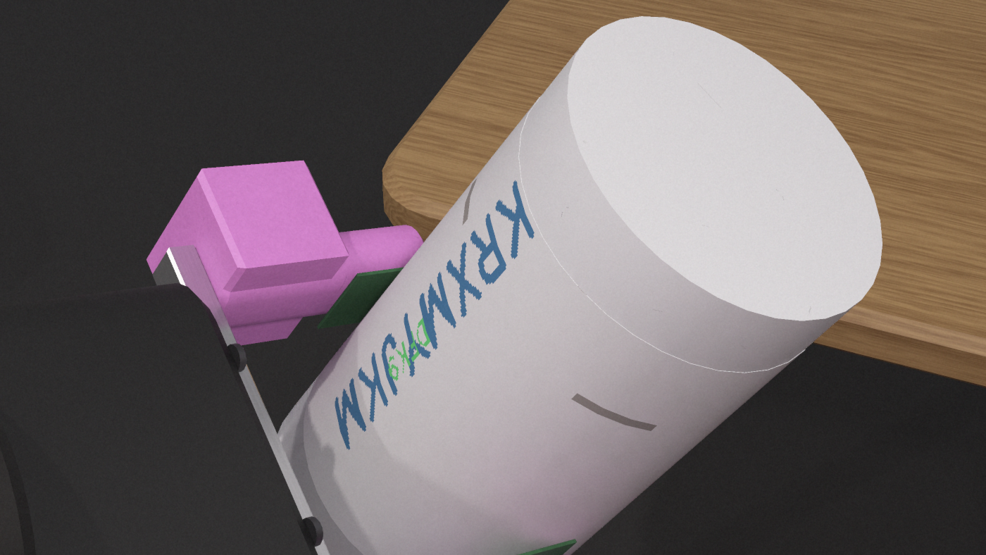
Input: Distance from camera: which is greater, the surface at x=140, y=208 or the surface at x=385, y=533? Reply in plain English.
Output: The surface at x=140, y=208, I'd say.
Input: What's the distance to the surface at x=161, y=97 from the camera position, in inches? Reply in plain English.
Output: 71.7 inches, roughly.
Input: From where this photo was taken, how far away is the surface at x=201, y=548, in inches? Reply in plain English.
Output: I'd estimate 10.7 inches.
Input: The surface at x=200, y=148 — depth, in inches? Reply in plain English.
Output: It's roughly 68.9 inches from the lens.
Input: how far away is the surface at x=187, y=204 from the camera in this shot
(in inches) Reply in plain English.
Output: The surface at x=187, y=204 sits about 12.5 inches away.
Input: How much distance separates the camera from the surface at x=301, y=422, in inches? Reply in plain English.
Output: It's 13.2 inches away.
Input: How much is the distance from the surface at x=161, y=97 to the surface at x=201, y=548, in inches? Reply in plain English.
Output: They're about 62.8 inches apart.
